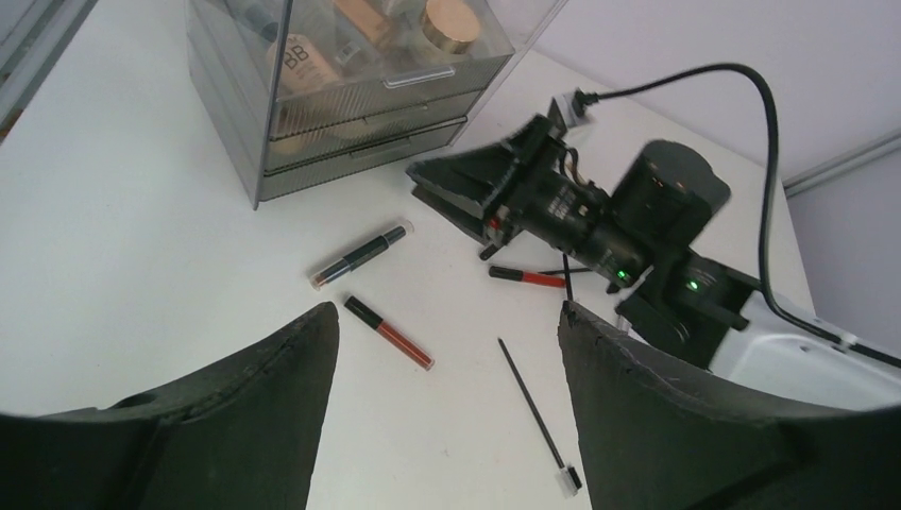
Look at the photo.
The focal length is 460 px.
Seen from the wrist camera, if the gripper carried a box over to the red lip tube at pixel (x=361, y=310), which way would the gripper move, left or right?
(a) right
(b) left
b

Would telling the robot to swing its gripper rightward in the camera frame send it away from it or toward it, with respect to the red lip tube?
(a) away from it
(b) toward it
a

